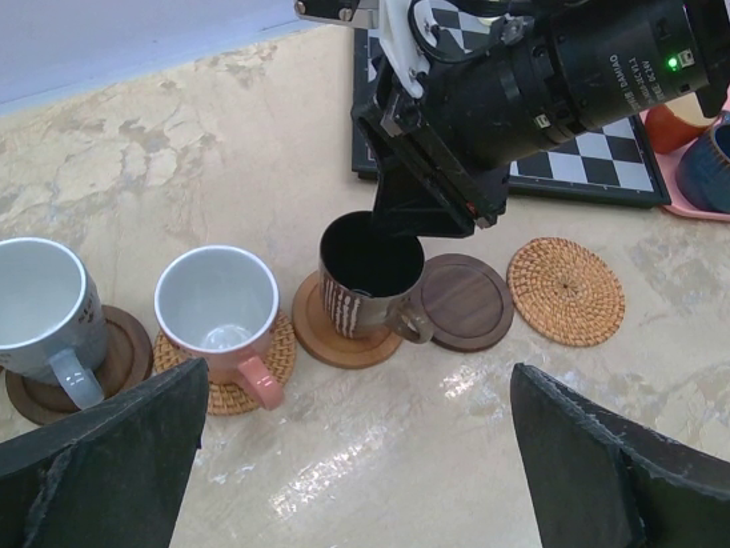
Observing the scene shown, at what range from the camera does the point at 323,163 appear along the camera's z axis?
486 mm

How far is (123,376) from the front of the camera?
1.162 feet

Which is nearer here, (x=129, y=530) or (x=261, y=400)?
(x=129, y=530)

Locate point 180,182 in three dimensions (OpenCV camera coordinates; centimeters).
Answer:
(-15.8, -7.9, 45.3)

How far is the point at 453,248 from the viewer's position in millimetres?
455

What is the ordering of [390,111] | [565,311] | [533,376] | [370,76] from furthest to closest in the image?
1. [370,76]
2. [565,311]
3. [390,111]
4. [533,376]

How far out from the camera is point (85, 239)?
412mm

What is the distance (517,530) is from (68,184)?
436 millimetres

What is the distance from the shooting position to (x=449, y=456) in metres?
0.36

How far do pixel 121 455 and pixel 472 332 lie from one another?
33.6cm

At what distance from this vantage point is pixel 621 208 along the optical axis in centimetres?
51.0

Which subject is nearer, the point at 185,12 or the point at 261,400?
the point at 261,400

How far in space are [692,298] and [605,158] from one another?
0.525ft

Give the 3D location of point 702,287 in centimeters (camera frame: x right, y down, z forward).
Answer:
(31.9, 1.2, 47.3)

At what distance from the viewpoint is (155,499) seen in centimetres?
11.3

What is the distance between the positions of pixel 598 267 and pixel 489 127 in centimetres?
27.7

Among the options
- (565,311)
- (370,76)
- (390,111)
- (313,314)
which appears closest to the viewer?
(390,111)

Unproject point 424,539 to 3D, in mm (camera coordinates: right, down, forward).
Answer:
(39, 173, 331)

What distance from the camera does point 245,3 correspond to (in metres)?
0.57

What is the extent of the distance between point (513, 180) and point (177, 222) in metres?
0.30

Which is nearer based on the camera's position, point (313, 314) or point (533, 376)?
point (533, 376)

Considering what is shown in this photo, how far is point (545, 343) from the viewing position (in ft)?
1.37

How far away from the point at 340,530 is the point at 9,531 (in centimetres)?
29.0
